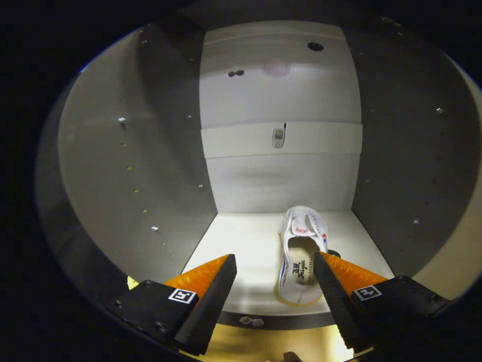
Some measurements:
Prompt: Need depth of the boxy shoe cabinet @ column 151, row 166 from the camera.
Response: around 0.208 metres

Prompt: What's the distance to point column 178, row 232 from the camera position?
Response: around 0.253 metres

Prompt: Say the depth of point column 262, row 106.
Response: around 0.300 metres

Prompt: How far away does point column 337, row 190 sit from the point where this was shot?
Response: around 0.325 metres

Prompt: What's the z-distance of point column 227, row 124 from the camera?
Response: around 0.330 metres

